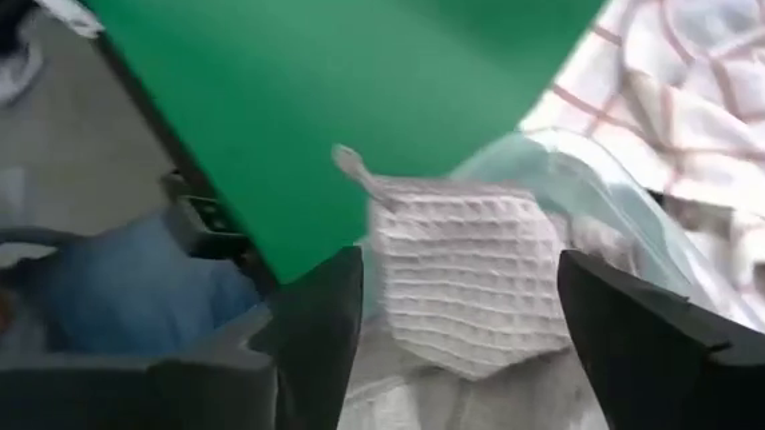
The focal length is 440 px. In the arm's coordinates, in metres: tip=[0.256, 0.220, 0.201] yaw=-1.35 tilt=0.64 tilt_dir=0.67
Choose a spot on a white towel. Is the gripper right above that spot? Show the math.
White towel: pixel (701, 78)
Going straight down, the gripper lands at: (528, 278)
Offset right in the picture ~ 0.117 m
Offset up in the picture ~ 0.125 m
Picture right, in the arm's axes = (cos(yaw), sin(yaw)) = (cos(-1.35), sin(-1.35)) = (0.219, -0.976)
Picture up, in the arm's axes = (-sin(yaw), cos(yaw)) = (0.976, 0.219)
Move = offset right * picture right + offset up * picture up = 0.117 * (0.219, -0.976) + 0.125 * (0.976, 0.219) = (0.148, -0.087) m
Goal = tip + move = (0.256, 0.220) + (0.148, -0.087) = (0.404, 0.133) m
Length of the move = sqrt(0.148**2 + (-0.087)**2) = 0.172 m
Lined up (within 0.02 m)? 0.172 >= 0.02, so no
